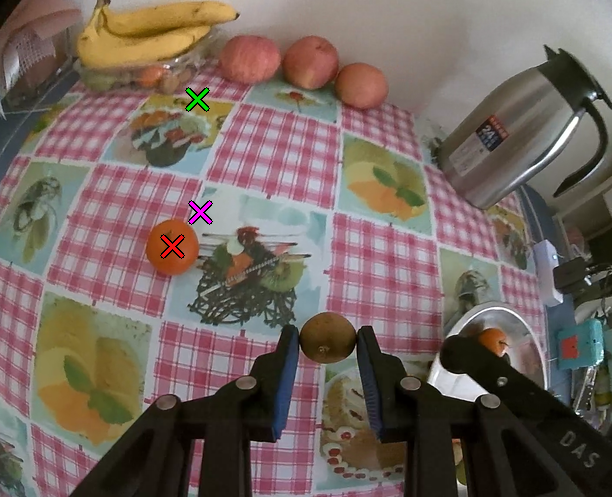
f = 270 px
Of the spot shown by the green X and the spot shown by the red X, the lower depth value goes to the spot shown by the red X.
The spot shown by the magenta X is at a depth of 20.8 cm.
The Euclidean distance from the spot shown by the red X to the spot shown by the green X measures 20.4 cm.
